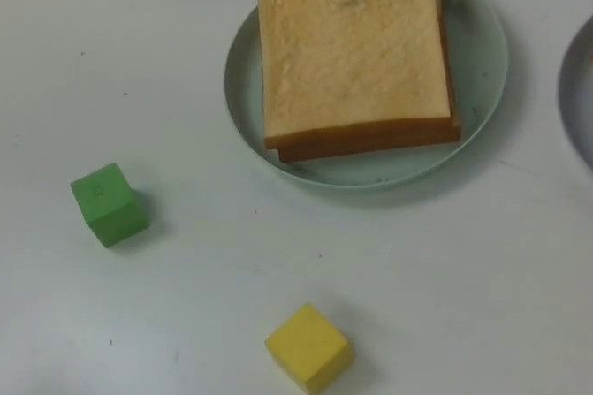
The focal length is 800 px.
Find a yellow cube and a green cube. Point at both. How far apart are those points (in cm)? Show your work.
Yellow cube: pixel (308, 348), depth ≈ 45.5 cm
Green cube: pixel (108, 204), depth ≈ 51.5 cm
Gap in the image plane ≈ 15.3 cm
Depth gap = 51.5 - 45.5 = 6.0 cm
Total distance = √(gap in the image plane² + depth gap²) = √(15.3² + 6.0²) = 16.4 cm
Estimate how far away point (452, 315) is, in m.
0.481
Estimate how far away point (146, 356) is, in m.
0.508
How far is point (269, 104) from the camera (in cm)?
51.5
